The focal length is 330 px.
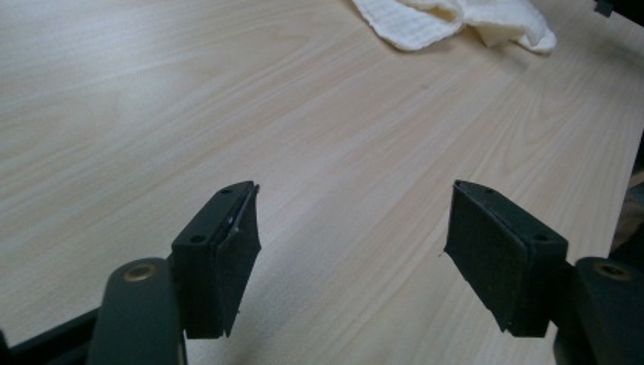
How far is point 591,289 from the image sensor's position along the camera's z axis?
59 mm

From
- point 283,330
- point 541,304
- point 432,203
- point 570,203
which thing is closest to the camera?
point 541,304

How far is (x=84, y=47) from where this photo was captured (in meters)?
0.190

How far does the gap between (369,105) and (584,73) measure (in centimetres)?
24.7

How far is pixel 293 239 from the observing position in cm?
15.4

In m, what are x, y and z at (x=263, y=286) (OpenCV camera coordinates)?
(-0.025, 0.044, 0.139)

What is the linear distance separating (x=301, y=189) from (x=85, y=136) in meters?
0.108

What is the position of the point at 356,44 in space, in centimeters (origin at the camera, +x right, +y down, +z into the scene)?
(2.6, -10.6, 25.3)

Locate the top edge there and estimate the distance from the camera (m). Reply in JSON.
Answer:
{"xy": [456, 23], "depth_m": 0.283}

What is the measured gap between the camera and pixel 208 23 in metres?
0.228

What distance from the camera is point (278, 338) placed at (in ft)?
0.424

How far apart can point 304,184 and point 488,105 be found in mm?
165

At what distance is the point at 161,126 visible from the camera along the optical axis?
17.2 cm

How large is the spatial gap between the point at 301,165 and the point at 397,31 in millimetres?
168

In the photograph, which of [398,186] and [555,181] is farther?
[555,181]

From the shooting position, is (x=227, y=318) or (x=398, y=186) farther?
(x=398, y=186)

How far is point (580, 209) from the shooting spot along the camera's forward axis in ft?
0.678

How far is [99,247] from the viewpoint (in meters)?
0.133
